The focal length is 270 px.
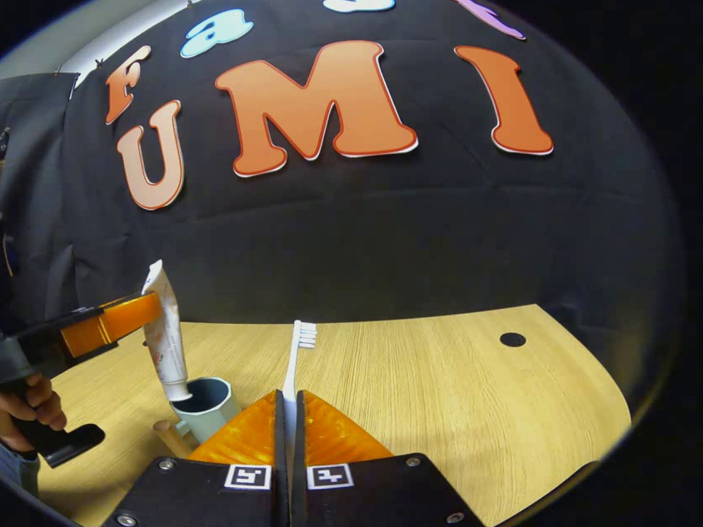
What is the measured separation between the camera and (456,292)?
0.51 meters

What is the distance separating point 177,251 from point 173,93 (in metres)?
0.49

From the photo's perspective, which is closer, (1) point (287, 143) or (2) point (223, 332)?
(1) point (287, 143)

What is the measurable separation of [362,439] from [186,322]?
725 mm

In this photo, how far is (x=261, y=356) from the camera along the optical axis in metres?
0.43

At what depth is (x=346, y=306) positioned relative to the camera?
553 mm

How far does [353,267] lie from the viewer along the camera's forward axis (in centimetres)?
52.1

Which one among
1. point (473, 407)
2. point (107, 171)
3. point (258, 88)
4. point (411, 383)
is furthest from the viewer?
point (107, 171)

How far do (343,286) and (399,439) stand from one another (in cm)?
35.7

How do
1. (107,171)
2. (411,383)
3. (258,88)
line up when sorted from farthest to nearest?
(107,171) > (258,88) > (411,383)

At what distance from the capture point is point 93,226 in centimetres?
54.9

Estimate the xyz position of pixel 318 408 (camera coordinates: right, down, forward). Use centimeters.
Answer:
(-1.2, 8.2, 11.5)

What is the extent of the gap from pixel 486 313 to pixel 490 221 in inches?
8.19

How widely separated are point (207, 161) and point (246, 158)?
0.10 meters

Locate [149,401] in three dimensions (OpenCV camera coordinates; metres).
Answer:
(-0.320, 0.267, 0.291)

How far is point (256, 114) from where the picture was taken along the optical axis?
0.43m

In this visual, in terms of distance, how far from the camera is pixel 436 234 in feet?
1.54

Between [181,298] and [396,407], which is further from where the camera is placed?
[181,298]

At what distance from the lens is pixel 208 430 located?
18.5 cm

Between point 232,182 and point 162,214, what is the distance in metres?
0.23

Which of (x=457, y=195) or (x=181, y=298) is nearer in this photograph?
(x=457, y=195)

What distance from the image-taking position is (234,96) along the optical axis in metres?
0.42

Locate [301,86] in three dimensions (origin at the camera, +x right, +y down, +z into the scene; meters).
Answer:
(-0.067, -0.385, 0.397)
